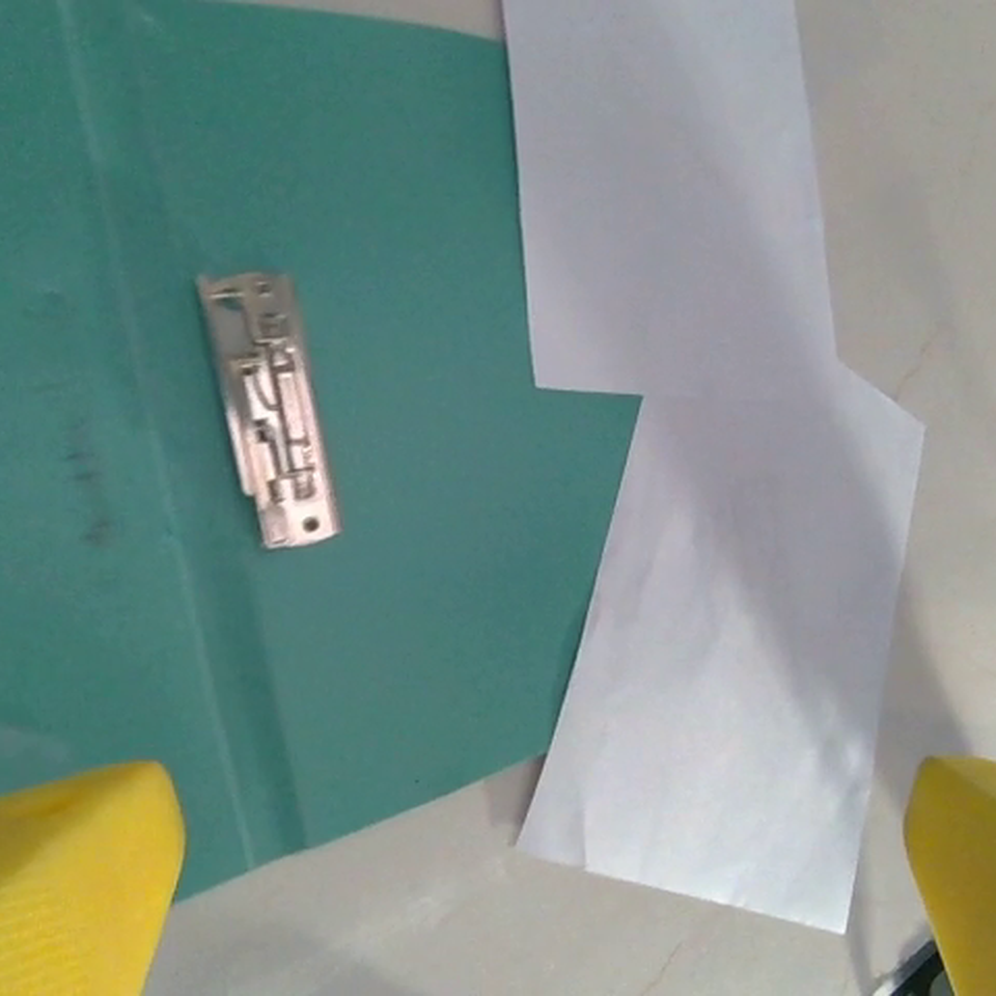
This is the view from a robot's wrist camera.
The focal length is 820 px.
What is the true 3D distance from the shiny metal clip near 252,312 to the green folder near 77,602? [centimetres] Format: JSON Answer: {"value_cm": 11.5}
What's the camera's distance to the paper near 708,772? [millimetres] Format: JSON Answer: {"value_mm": 383}
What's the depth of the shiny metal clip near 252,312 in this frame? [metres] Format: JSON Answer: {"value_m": 0.293}
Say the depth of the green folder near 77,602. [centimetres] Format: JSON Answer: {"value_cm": 25.5}
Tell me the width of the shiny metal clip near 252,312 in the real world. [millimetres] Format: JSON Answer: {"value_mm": 31}
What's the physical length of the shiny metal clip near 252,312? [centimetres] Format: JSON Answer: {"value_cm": 9.9}
